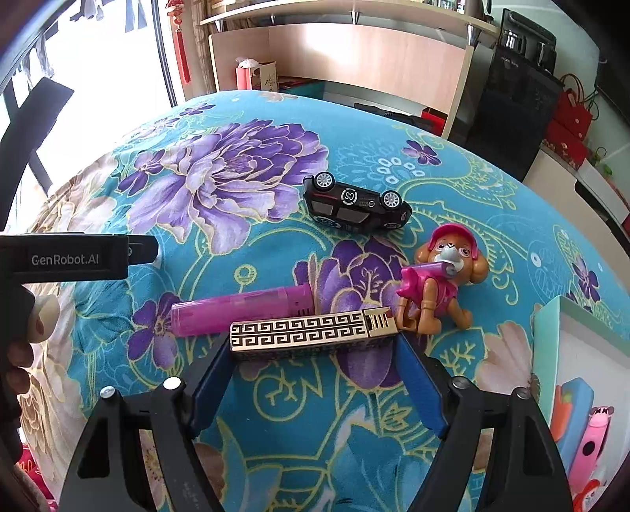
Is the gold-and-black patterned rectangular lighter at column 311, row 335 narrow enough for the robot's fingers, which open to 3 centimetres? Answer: yes
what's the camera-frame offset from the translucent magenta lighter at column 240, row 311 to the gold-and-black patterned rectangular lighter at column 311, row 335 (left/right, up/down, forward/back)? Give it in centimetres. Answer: right: 3.7 centimetres / down: 0.8 centimetres / back: 1.2 centimetres
